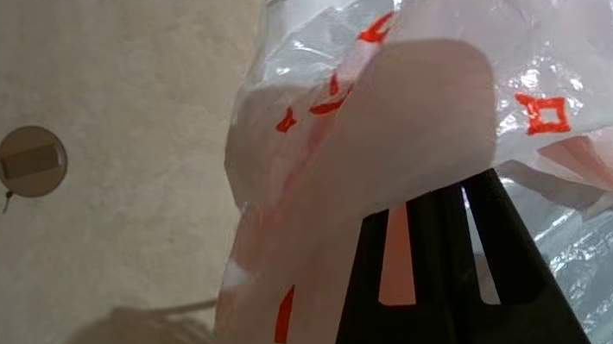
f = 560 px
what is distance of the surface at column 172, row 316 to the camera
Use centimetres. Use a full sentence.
In camera coordinates, the surface at column 172, row 316 has a depth of 49.1 centimetres.
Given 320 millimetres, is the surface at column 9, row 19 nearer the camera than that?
no
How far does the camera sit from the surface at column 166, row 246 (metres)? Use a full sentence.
Relative to the camera, the surface at column 166, row 246 sits at a depth of 0.495 metres.
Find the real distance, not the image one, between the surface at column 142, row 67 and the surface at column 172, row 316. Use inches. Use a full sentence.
As the crow flies, the surface at column 142, row 67 to the surface at column 172, row 316 is 8.5 inches.
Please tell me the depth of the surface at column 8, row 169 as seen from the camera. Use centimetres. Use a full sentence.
The depth of the surface at column 8, row 169 is 51.3 centimetres.
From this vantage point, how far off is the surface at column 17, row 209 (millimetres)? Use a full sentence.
In this image, the depth of the surface at column 17, row 209 is roughly 511 millimetres.
